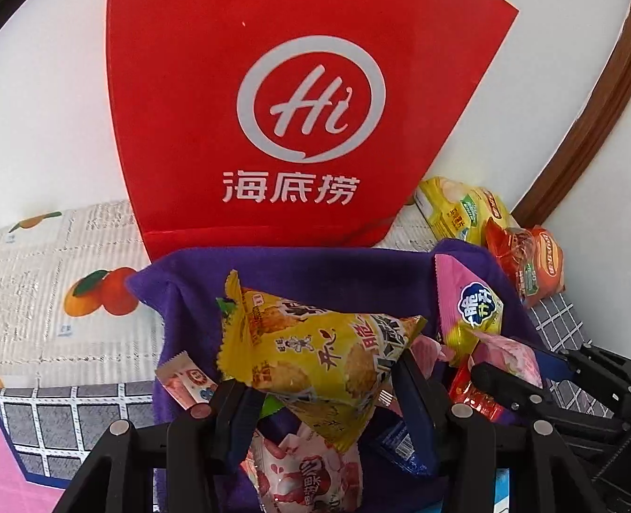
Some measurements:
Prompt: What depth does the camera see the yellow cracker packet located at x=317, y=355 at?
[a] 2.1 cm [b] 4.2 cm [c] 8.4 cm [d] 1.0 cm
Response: [c]

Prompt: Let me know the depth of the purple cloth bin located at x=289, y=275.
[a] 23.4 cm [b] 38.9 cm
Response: [a]

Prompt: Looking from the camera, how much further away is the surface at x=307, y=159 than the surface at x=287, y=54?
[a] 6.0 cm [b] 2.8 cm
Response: [a]

